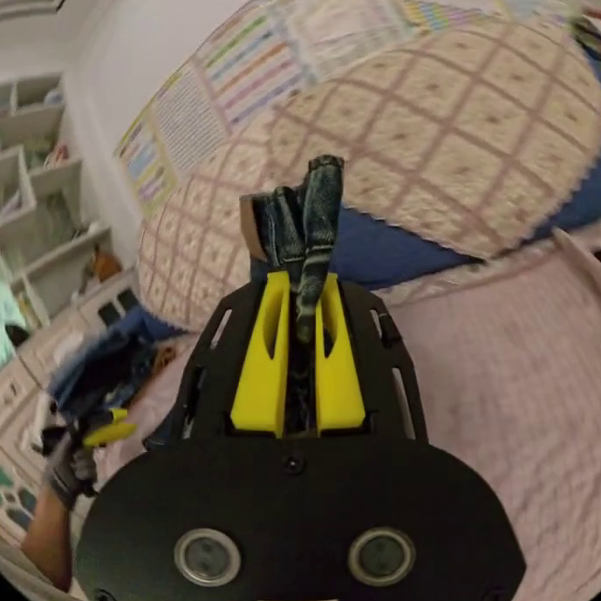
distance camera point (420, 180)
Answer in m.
0.579 m, roughly.
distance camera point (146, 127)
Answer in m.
1.389 m, roughly.
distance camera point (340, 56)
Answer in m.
0.832 m, roughly.
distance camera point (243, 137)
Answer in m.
0.871 m, roughly.
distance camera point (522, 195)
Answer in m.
0.441 m, roughly.
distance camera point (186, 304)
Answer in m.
1.136 m, roughly.
